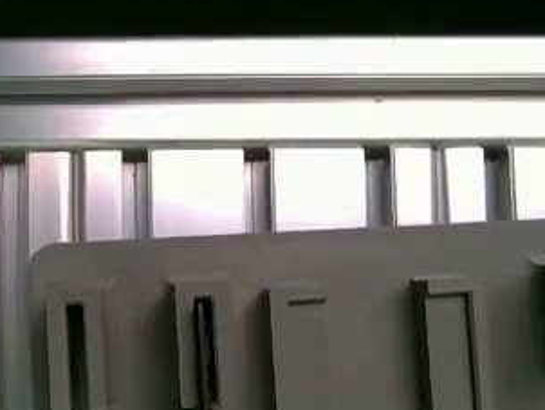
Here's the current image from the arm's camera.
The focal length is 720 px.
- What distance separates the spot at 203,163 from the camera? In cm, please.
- 23.3 centimetres from the camera.
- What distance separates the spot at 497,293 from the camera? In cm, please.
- 23.9 centimetres from the camera.
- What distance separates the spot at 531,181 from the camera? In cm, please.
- 25.3 centimetres from the camera.
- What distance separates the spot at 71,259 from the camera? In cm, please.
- 21.6 centimetres from the camera.
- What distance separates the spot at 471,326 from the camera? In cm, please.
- 22.5 centimetres from the camera.
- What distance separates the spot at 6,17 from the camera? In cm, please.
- 92.1 centimetres from the camera.
